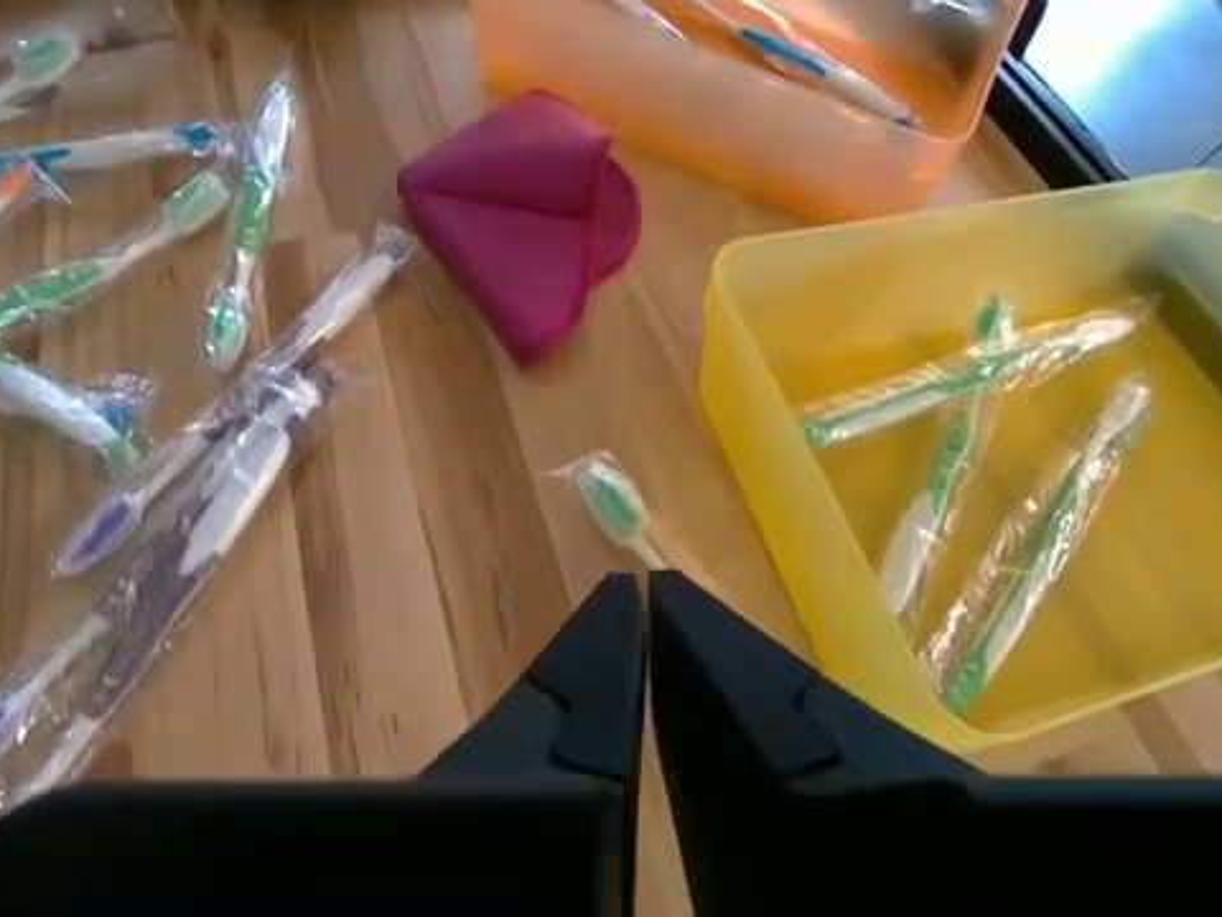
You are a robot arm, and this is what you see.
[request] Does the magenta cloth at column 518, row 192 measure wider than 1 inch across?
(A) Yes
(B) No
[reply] A
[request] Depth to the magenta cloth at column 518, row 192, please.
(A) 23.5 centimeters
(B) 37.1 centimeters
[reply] B
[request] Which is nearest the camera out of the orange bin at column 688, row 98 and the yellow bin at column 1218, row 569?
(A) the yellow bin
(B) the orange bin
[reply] A
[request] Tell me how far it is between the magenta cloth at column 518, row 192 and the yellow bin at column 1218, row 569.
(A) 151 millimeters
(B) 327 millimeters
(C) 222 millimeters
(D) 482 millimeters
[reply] B
